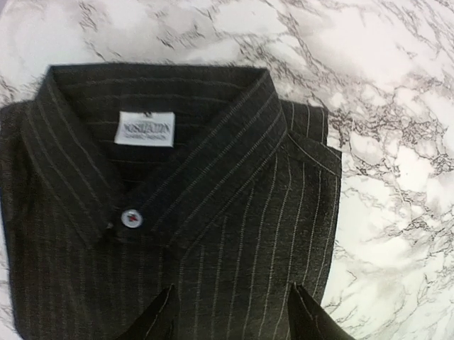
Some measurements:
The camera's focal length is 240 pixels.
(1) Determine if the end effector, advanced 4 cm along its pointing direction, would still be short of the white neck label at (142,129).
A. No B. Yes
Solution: B. Yes
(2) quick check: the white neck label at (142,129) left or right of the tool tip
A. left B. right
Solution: A. left
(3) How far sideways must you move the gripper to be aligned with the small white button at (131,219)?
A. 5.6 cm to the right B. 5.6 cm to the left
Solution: B. 5.6 cm to the left
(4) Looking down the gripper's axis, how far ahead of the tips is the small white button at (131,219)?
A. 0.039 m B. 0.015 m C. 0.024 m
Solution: A. 0.039 m
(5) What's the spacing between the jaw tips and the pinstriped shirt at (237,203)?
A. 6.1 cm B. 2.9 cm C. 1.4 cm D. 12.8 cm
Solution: A. 6.1 cm
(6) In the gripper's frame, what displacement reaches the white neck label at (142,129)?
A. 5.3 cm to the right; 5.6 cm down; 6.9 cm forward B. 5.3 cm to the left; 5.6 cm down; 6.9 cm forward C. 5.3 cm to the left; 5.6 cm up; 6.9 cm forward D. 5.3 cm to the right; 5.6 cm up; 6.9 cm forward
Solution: C. 5.3 cm to the left; 5.6 cm up; 6.9 cm forward
